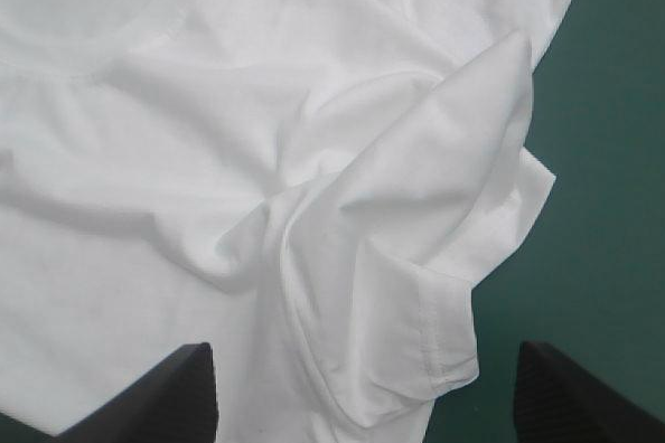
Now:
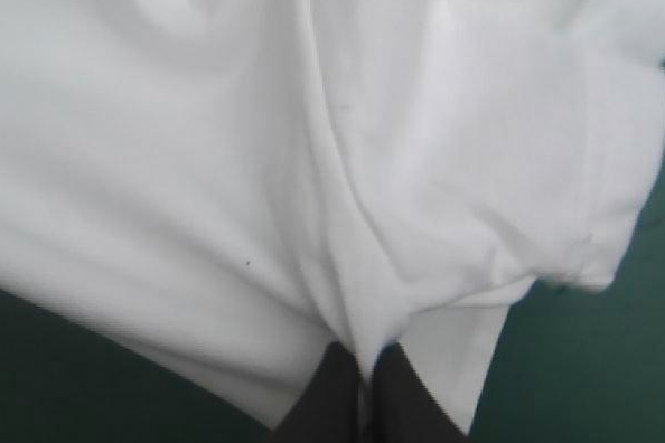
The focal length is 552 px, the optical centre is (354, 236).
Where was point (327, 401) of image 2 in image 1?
on the gripper
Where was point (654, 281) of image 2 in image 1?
[488, 431]
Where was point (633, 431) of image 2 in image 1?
out of view
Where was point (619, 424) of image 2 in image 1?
out of view
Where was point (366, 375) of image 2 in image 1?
on the gripper
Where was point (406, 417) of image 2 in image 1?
on the gripper
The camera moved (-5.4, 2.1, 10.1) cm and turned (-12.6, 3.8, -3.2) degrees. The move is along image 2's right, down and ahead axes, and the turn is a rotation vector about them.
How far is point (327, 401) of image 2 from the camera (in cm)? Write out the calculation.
In image 1: it moves with the camera, so can't triangulate
Estimated depth ≈ 9.2 cm
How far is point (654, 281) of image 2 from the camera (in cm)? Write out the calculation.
In image 1: (488, 431)
Lens distortion: small
Without the rotation = (488, 431) rotated by (12.6, -3.8, 3.2) degrees = (437, 306)
Disparity in x = 437 - 654 = -217 px
Pixels from centre = 437 - 354 = 83 px
Depth = (focal length * move right - pixels from centre * move ahead) / disparity = (552 * (-5.4) - 83 * 10.1) / (-217) = (-2980.8 - 838.3) / (-217) = -3819.1 / (-217) = 17.6 cm
